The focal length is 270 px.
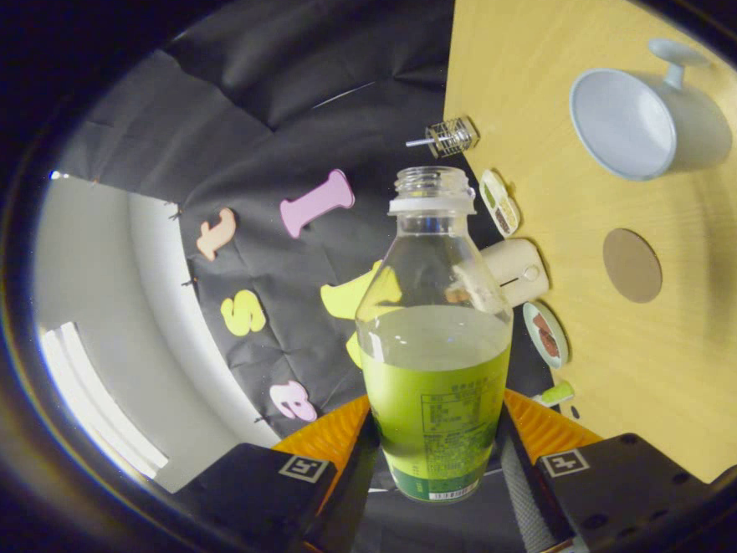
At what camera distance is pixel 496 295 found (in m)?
0.093

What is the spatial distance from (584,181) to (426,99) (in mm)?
690

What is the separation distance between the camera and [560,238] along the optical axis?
397 millimetres

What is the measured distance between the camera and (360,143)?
78.0 centimetres

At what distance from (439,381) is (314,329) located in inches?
36.68

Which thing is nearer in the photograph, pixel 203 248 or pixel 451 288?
pixel 451 288

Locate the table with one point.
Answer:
(732,341)

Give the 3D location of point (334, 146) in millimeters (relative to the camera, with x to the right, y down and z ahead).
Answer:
(-140, -495, 808)

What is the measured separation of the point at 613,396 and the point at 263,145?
4.601 ft

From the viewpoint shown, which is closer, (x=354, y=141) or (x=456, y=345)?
(x=456, y=345)

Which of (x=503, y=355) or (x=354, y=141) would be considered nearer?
(x=503, y=355)

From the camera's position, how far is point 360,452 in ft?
0.293

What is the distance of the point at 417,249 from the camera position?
0.097 meters

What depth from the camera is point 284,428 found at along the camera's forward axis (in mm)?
1142

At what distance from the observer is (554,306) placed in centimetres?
54.7

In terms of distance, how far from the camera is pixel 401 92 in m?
0.704

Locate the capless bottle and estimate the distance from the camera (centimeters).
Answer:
(433, 341), 8.6 centimeters

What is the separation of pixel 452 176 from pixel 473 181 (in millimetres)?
729

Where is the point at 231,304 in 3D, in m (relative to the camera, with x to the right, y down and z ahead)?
(-0.619, 0.132, 1.078)
